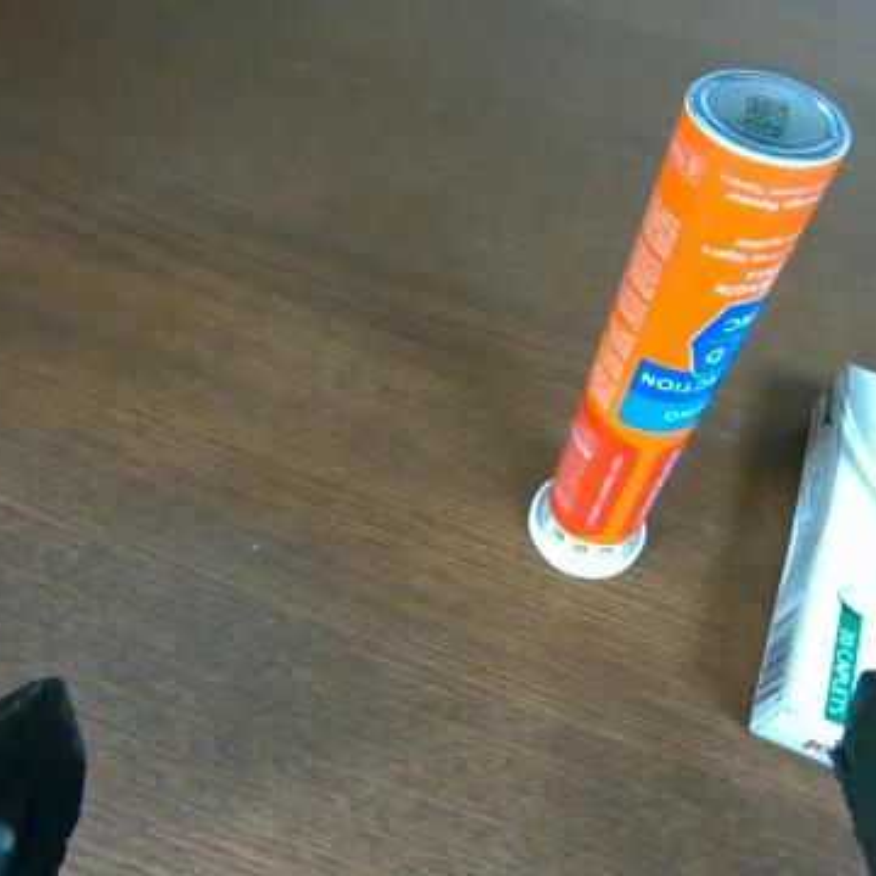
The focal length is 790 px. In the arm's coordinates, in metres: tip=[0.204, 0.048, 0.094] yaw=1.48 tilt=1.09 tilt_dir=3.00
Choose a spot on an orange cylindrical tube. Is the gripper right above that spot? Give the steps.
Orange cylindrical tube: at (762, 137)
Going straight down, the gripper lands at: (416, 862)
Gap right in the image ≈ 0.045 m
Gap up in the image ≈ 0.087 m
Image right, in the arm's axes = (cos(yaw), sin(yaw)) = (cos(1.48), sin(1.48)) = (0.091, 0.996)
Image up, in the arm's axes = (-sin(yaw), cos(yaw)) = (-0.996, 0.091)
Move = gap right · image right + gap up · image up = 0.045 · (0.091, 0.996) + 0.087 · (-0.996, 0.091) = (-0.083, 0.053) m
Target = tip + move = (0.204, 0.048) + (-0.083, 0.053) = (0.121, 0.101) m
Distance to move = √((-0.083)² + 0.053²) = 0.098 m
Lined up (within 0.02 m)? 0.098 ≥ 0.02, so no
